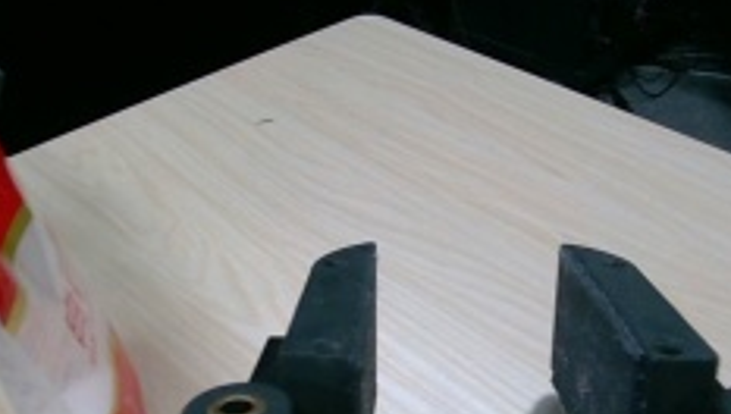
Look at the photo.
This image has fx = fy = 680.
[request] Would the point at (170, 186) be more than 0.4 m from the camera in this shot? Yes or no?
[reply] yes
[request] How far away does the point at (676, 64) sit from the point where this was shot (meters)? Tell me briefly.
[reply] The camera is separated from the point at (676, 64) by 1.875 m.
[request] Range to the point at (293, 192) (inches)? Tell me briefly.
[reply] Relative to the camera, the point at (293, 192) sits at a depth of 20.0 in.
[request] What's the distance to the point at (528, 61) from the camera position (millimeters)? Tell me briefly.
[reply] The point at (528, 61) lies at roughly 1666 mm from the camera.
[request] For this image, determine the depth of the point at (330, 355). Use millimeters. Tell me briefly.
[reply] The estimated depth of the point at (330, 355) from the camera is 72 mm.
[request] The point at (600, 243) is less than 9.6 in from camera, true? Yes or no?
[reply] no
